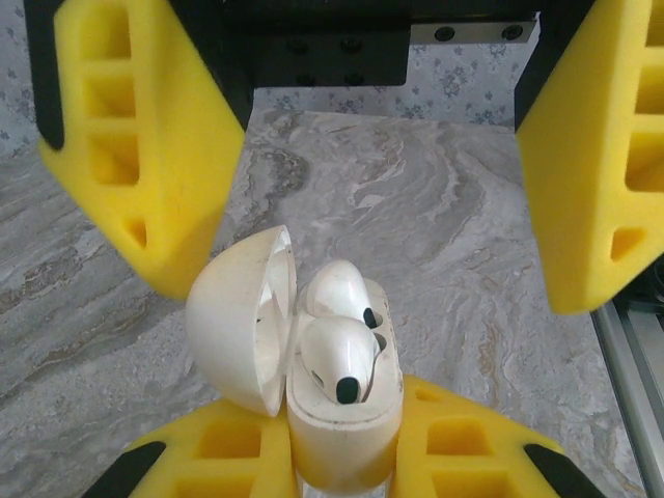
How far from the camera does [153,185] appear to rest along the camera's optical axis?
78mm

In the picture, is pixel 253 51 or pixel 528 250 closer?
pixel 253 51

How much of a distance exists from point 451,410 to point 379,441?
16 mm

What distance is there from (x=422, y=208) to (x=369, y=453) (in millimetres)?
399

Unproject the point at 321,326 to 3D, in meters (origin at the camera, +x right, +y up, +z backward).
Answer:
(-0.003, -0.013, -0.071)

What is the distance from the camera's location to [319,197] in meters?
0.46

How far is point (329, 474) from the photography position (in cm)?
6.6

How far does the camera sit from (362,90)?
2.255ft

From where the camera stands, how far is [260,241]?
8.4 centimetres

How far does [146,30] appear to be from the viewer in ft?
0.24

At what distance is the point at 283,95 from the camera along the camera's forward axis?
71.9 centimetres

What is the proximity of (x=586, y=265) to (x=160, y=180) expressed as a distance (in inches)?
3.19

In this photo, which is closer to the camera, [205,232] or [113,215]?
[113,215]

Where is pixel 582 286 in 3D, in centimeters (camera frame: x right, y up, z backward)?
(4.5, -0.7, -7.4)

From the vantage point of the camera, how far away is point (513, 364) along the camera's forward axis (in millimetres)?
297

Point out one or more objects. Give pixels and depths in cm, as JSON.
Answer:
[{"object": "white charging case", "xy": [342, 416], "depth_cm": 6.2}]

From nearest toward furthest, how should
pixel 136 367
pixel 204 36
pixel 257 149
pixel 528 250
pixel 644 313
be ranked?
pixel 204 36
pixel 136 367
pixel 644 313
pixel 528 250
pixel 257 149

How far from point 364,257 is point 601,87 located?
0.32 m
